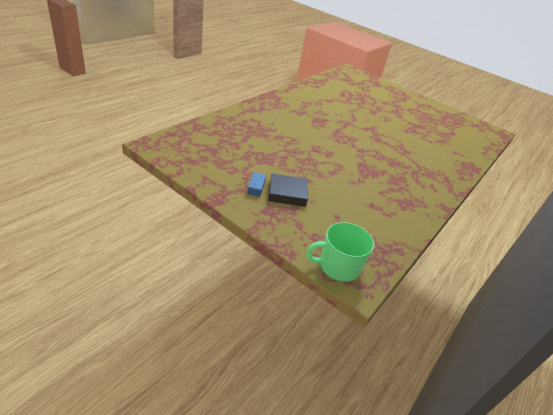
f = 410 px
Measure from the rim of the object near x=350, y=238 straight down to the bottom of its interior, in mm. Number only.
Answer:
71
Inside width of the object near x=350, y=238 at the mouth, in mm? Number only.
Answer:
87
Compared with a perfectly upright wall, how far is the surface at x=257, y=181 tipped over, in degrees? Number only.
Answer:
89
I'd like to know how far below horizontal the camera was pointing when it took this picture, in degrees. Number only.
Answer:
39
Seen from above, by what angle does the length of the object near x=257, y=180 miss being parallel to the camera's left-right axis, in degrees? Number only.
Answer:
81
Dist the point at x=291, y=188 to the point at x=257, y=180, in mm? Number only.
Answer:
82
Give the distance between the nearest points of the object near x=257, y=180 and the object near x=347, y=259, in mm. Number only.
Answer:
203
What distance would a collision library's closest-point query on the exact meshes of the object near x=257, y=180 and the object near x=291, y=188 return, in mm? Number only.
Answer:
11
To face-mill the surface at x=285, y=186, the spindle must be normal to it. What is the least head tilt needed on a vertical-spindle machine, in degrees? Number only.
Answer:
0
